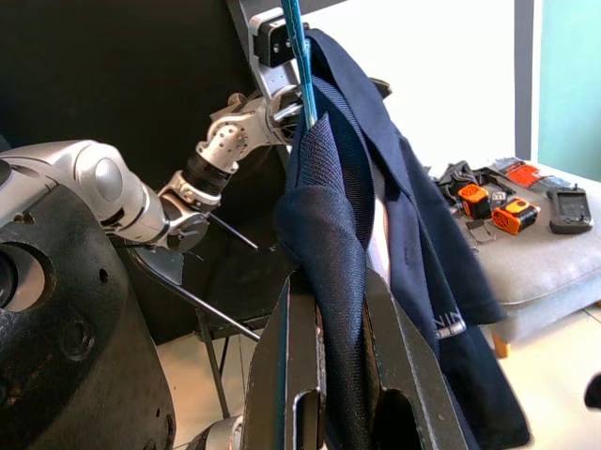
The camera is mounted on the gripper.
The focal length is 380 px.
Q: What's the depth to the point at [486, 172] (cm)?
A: From where the picture was taken, the point at [486, 172] is about 116.5 centimeters away.
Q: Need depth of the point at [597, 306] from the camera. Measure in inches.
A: The point at [597, 306] is at a depth of 42.9 inches.
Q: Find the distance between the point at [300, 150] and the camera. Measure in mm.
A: The distance between the lens and the point at [300, 150] is 106 millimeters.
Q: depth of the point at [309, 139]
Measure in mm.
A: The camera is separated from the point at [309, 139] by 106 millimeters.
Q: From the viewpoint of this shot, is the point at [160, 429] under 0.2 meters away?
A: no
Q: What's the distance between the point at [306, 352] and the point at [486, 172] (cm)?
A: From the point at [306, 352] to the point at [486, 172] it is 124.9 centimeters.
